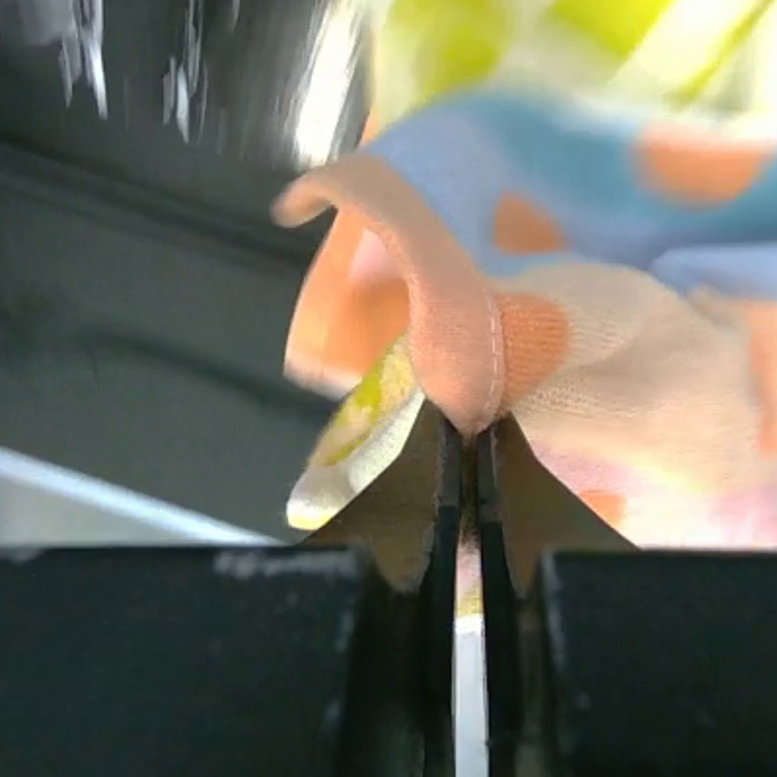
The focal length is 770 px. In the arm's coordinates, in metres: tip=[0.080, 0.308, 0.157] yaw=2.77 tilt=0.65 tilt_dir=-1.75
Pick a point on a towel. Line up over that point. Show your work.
Towel: pixel (694, 221)
Where the gripper would land: (530, 276)
Error right in the image ≈ 0.058 m
Error up in the image ≈ 0.025 m
Image right, in the arm's axes = (cos(yaw), sin(yaw)) = (cos(2.77), sin(2.77)) = (-0.932, 0.363)
Image up, in the arm's axes = (-sin(yaw), cos(yaw)) = (-0.363, -0.932)
Move = error right × image right + error up × image up = 0.058 × (-0.932, 0.363) + 0.025 × (-0.363, -0.932) = (-0.063, -0.002) m
Target = tip + move = (0.080, 0.308) + (-0.063, -0.002) = (0.017, 0.306) m
Distance to move = √((-0.063)² + (-0.002)²) = 0.063 m
Already lined up (within 0.02 m)? 0.063 ≥ 0.02, so no
